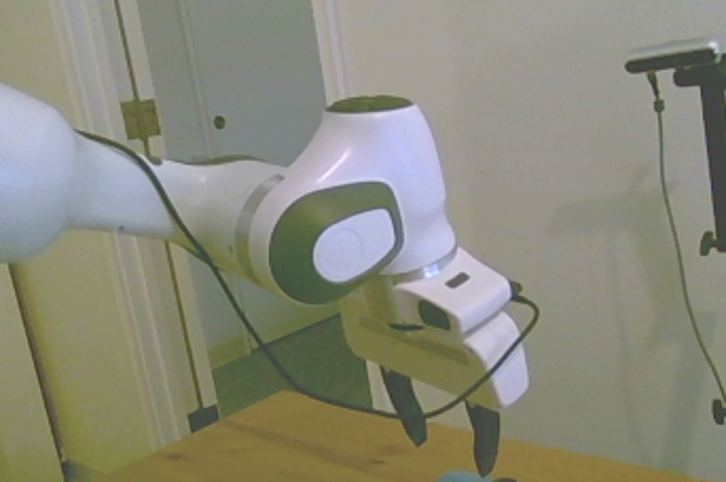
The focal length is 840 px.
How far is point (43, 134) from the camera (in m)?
0.461
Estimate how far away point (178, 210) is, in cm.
64.4
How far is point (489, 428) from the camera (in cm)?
73.4
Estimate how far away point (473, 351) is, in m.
0.655
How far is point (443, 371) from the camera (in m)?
0.711
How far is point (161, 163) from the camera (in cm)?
62.9
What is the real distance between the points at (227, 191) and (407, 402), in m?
0.276
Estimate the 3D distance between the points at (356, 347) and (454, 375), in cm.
13.1
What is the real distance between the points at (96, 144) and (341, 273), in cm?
19.1
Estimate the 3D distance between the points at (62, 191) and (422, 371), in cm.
35.4
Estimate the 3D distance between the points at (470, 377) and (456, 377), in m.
0.019
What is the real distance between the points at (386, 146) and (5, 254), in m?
0.268
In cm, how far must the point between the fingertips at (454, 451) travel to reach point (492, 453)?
5.4
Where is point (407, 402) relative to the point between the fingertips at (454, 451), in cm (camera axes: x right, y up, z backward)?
-4.4, 4.6, 0.0
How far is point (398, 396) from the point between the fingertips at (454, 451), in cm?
7.4
